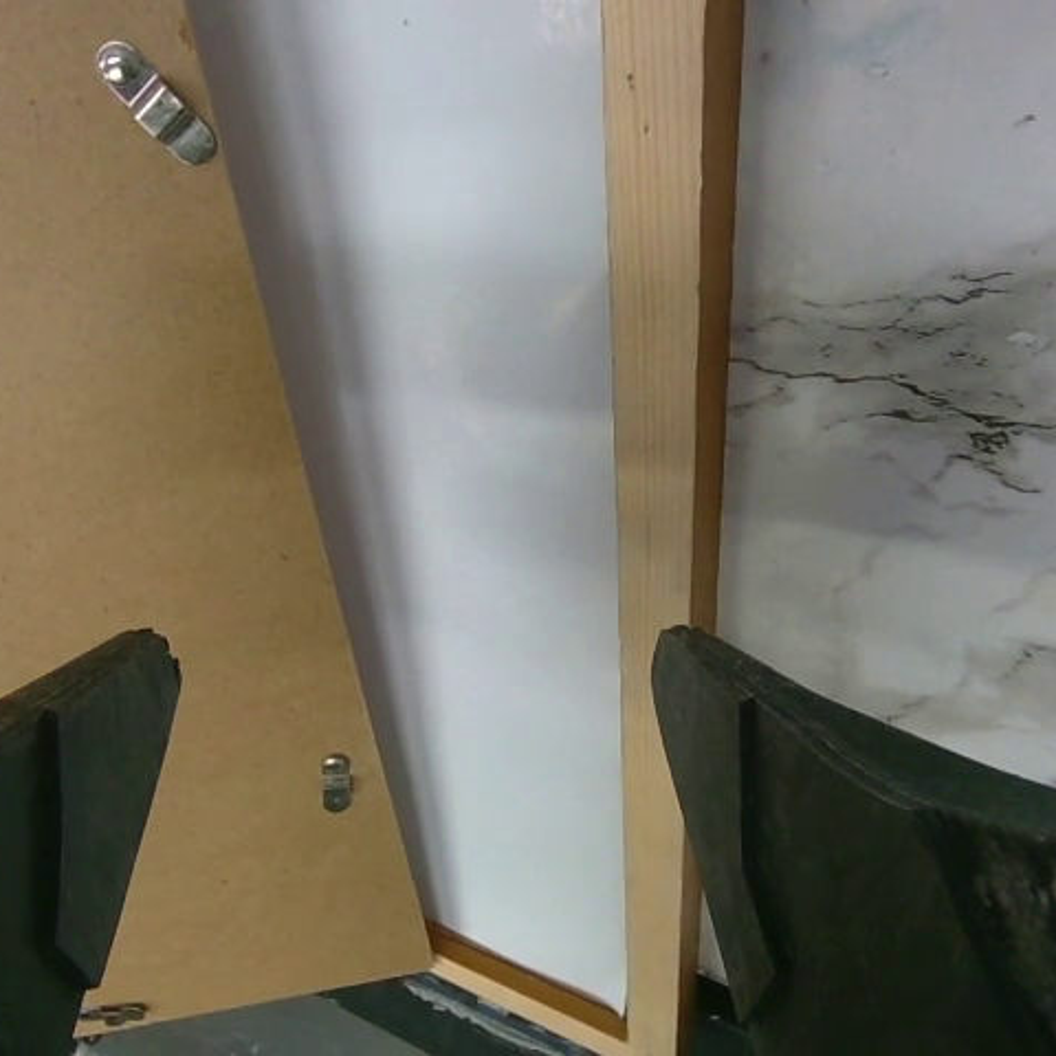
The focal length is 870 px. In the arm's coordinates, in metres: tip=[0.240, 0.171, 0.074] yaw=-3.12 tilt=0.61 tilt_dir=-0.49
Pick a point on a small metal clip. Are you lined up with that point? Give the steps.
Small metal clip: pixel (126, 71)
Spot straight below the gripper: (563, 489)
Offset right in the picture ~ -0.077 m
Offset up in the picture ~ 0.083 m
Picture right, in the arm's axes = (cos(yaw), sin(yaw)) = (cos(-3.12), sin(-3.12)) = (-1.000, -0.022)
Picture up, in the arm's axes = (-sin(yaw), cos(yaw)) = (0.022, -1.000)
Move = offset right * picture right + offset up * picture up = -0.077 * (-1.000, -0.022) + 0.083 * (0.022, -1.000) = (0.079, -0.081) m
New position = tip + move = (0.240, 0.171) + (0.079, -0.081) = (0.319, 0.090) m
Distance to move = sqrt(0.079**2 + (-0.081)**2) = 0.113 m
Lined up (within 0.02 m)? 0.113 >= 0.02, so no
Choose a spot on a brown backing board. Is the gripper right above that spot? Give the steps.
Brown backing board: pixel (18, 445)
Spot straight below the gripper: (563, 489)
Offset right in the picture ~ -0.101 m
Offset up in the picture ~ 0.012 m
Picture right, in the arm's axes = (cos(yaw), sin(yaw)) = (cos(-3.12), sin(-3.12)) = (-1.000, -0.022)
Picture up, in the arm's axes = (-sin(yaw), cos(yaw)) = (0.022, -1.000)
Move = offset right * picture right + offset up * picture up = -0.101 * (-1.000, -0.022) + 0.012 * (0.022, -1.000) = (0.101, -0.010) m
New position = tip + move = (0.240, 0.171) + (0.101, -0.010) = (0.341, 0.161) m
Distance to move = sqrt(0.101**2 + (-0.010)**2) = 0.101 m
Lined up (within 0.02 m)? 0.101 >= 0.02, so no
